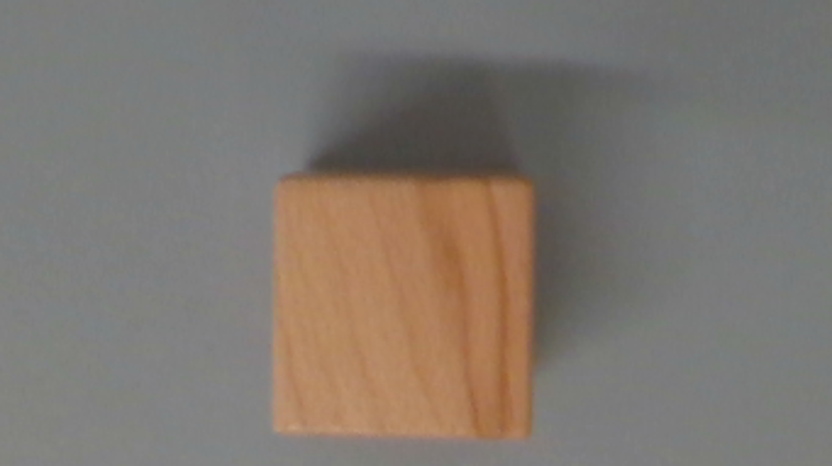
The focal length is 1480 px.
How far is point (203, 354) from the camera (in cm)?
29.3
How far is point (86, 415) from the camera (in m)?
0.29
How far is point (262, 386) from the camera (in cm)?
29.3
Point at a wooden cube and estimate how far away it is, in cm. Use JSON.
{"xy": [403, 272], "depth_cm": 25.0}
